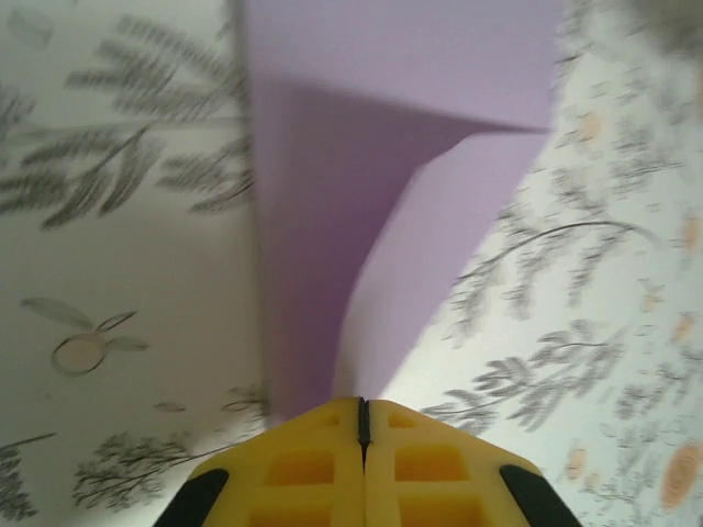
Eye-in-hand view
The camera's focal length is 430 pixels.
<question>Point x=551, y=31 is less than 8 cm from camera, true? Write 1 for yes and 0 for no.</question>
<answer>0</answer>
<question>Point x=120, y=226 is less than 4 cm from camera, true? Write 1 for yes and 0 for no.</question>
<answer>0</answer>
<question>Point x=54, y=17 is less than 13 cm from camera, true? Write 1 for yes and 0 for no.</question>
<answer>1</answer>
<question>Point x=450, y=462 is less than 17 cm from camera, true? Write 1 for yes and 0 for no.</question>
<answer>1</answer>
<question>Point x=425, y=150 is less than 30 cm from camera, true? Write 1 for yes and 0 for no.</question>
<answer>1</answer>
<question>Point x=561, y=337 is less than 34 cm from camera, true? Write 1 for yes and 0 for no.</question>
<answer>1</answer>
